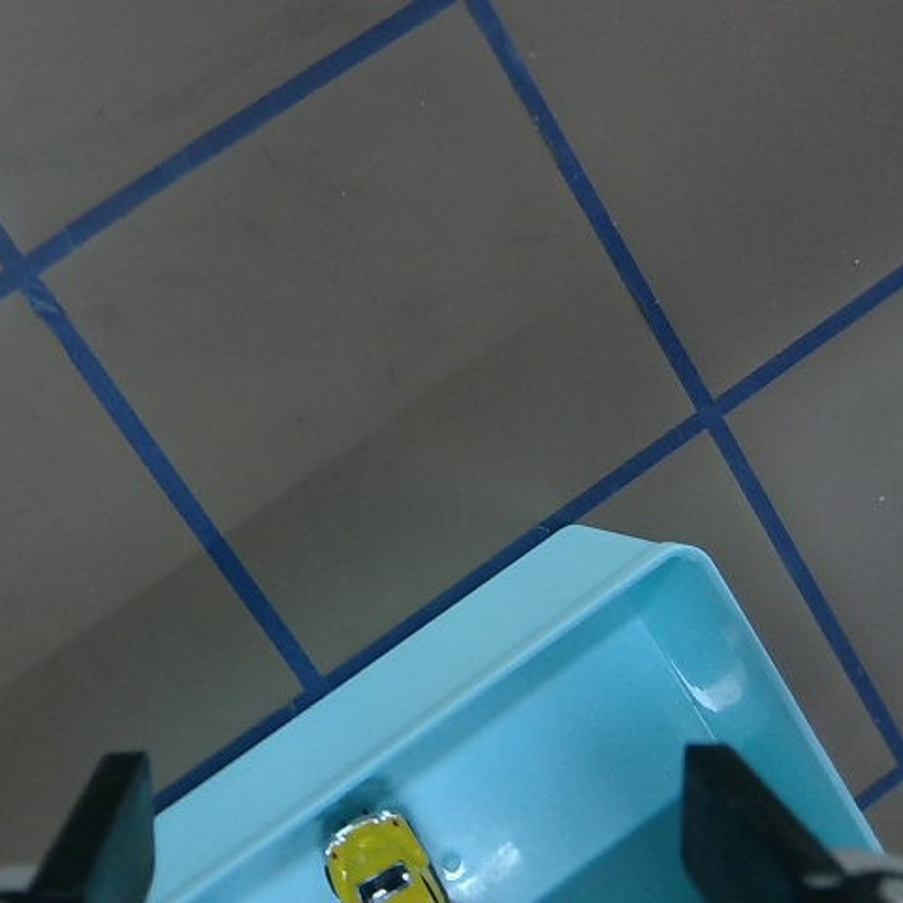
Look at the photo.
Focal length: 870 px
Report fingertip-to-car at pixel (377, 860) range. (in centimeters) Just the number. 28.4
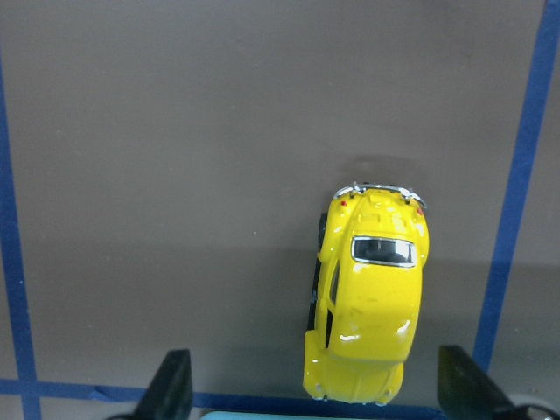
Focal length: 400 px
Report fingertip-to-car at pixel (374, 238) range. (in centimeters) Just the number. 5.4
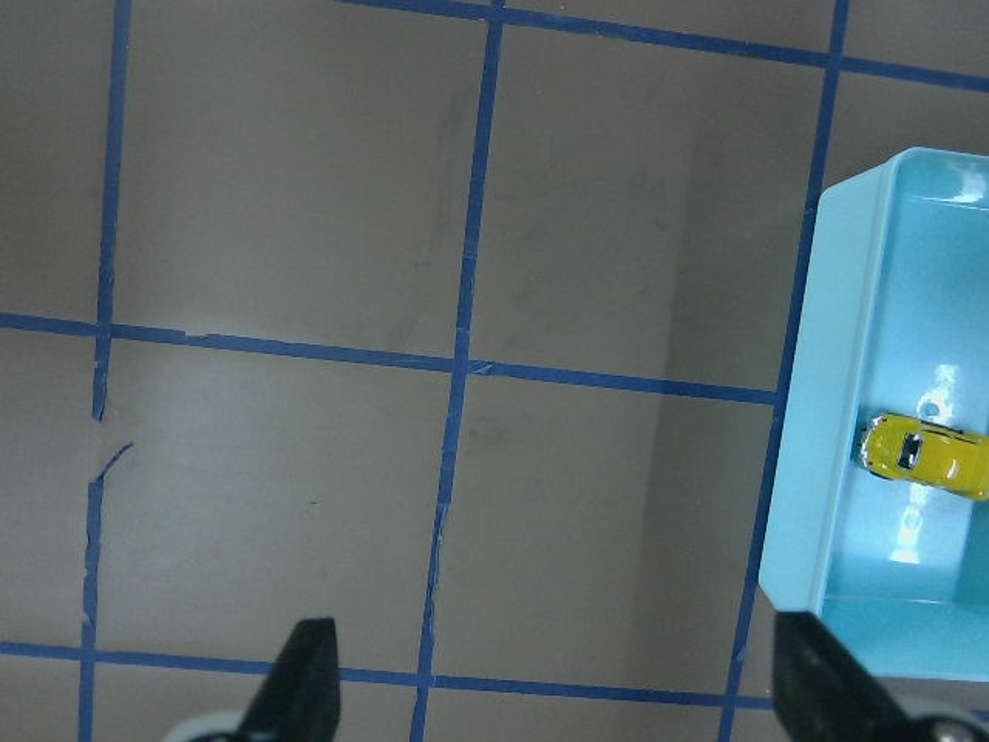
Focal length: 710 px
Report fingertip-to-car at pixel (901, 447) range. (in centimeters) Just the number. 43.9
